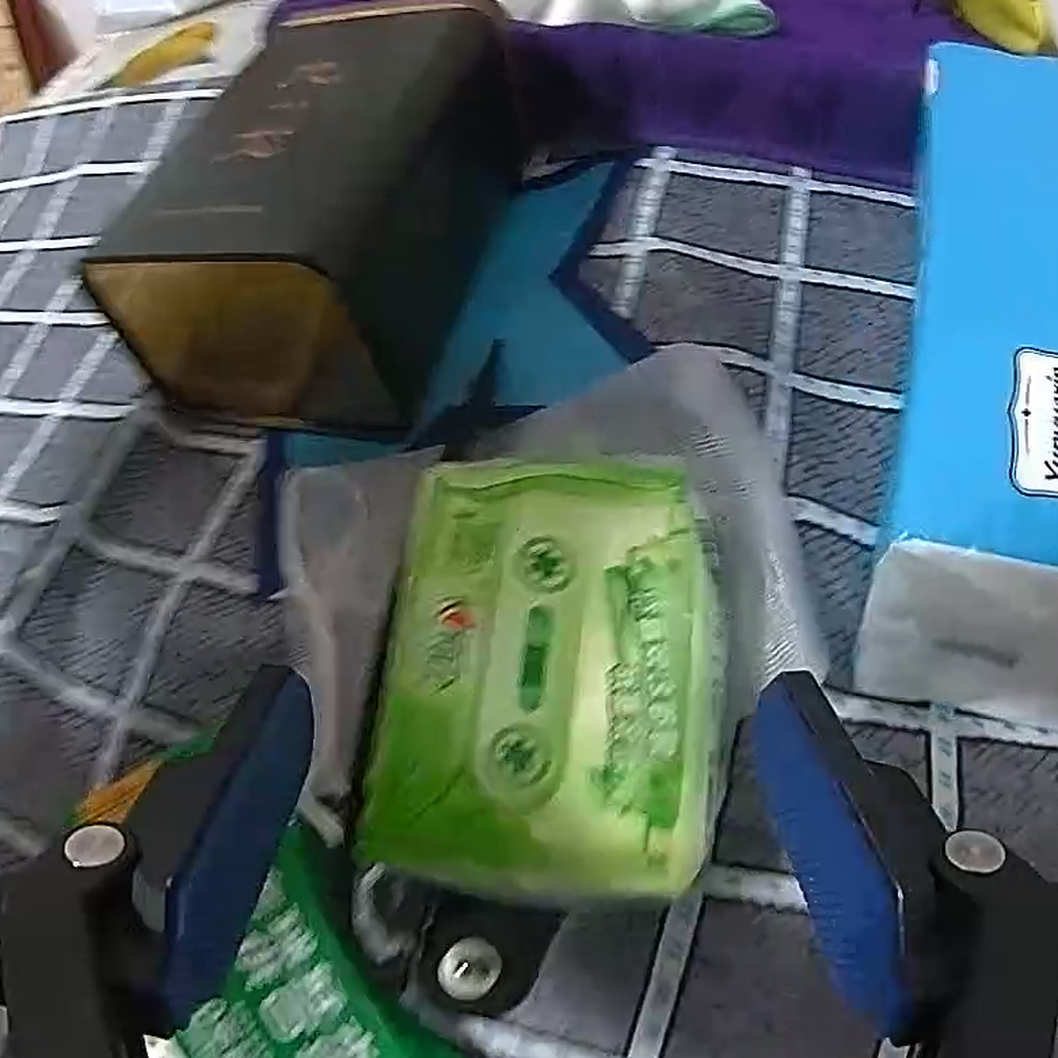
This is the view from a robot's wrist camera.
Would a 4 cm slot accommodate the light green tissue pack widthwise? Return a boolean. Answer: False
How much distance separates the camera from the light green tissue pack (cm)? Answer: 12.0 cm.
